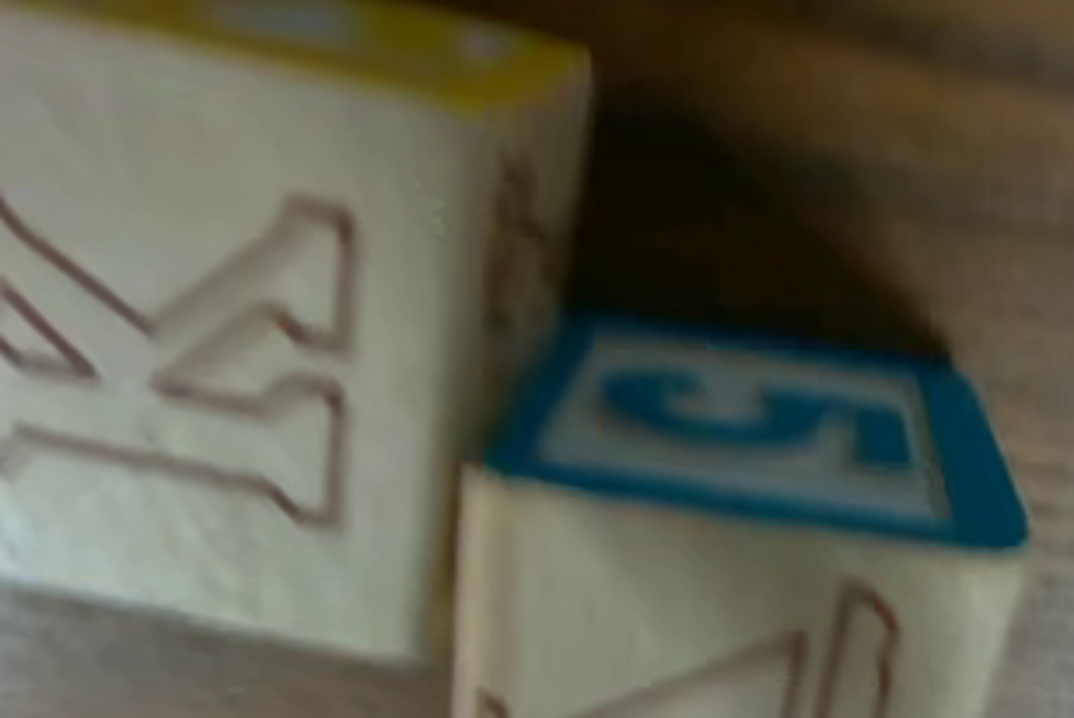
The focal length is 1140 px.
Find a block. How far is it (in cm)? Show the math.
Location: (743, 530)
Edges: (458, 598), (990, 680)
Apparent size = √((990 − 458)² + (680 − 598)²) = 538 px
True size ≈ 2.8 cm
Depth = focal length × true size ÷ apparent size = 1140 × 2.8 ÷ 538 = 5.9 cm
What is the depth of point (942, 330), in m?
0.082
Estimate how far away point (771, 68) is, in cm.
7.5
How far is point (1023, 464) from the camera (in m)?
0.086
